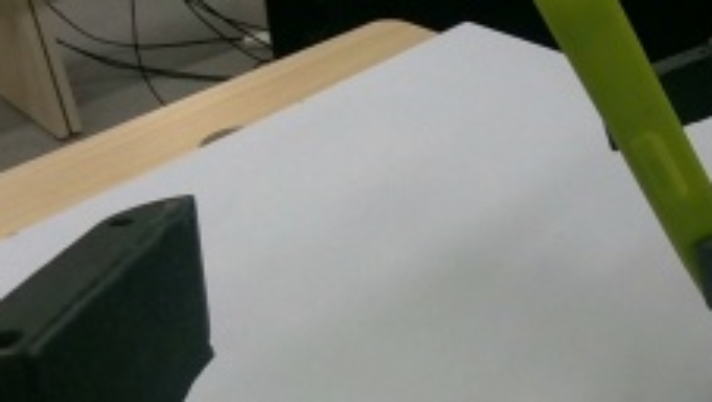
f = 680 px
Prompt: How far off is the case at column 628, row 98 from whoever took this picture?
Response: About 13.5 cm.

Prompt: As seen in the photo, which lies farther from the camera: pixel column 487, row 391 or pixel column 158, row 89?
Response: Pixel column 158, row 89.

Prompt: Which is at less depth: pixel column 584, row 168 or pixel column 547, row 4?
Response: Pixel column 547, row 4.

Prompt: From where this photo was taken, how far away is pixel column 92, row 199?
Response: About 40.5 cm.

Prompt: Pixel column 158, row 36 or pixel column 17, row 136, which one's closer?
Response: Pixel column 17, row 136.

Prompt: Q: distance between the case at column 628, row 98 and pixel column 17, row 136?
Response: About 186.3 cm.

